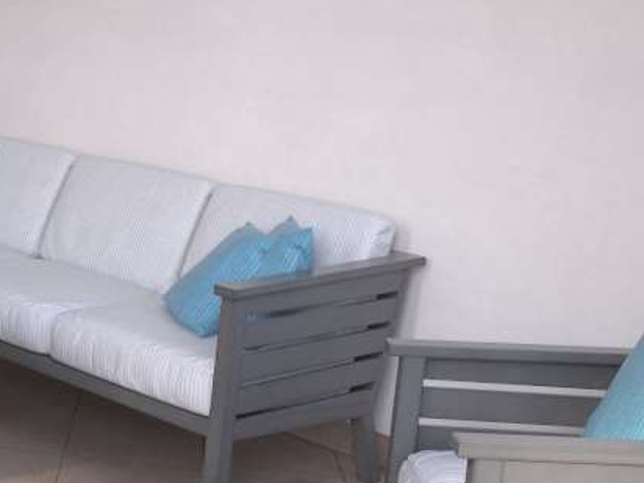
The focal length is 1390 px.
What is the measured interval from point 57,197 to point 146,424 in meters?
0.93

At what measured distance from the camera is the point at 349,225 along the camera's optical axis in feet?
13.2

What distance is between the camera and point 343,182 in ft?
14.1

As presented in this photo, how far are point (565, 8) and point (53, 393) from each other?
204 cm

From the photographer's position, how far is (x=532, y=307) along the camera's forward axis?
3901mm

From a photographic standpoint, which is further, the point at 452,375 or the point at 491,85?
the point at 491,85

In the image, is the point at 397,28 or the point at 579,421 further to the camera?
the point at 397,28

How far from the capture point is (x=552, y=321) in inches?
152

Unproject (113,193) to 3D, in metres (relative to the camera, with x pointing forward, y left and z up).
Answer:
(4.59, 0.69, 0.16)

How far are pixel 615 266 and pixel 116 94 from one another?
1.98m

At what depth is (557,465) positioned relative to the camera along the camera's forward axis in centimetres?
234

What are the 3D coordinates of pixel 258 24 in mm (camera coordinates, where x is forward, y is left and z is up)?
(4483, 203, 705)

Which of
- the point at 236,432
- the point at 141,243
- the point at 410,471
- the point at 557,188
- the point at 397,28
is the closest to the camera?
the point at 410,471

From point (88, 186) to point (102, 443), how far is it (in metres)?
0.98

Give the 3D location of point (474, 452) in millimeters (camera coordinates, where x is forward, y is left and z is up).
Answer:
(2319, -239, -335)

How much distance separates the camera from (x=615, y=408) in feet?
9.11

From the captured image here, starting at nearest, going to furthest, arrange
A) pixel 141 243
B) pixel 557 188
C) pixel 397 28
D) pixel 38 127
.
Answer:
pixel 557 188, pixel 397 28, pixel 141 243, pixel 38 127

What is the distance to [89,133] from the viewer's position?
5012 mm

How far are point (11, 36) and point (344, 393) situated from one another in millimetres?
2218

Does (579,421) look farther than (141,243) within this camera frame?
No

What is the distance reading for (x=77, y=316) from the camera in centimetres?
389

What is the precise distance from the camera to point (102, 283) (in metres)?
4.30

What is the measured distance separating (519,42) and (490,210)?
1.55ft
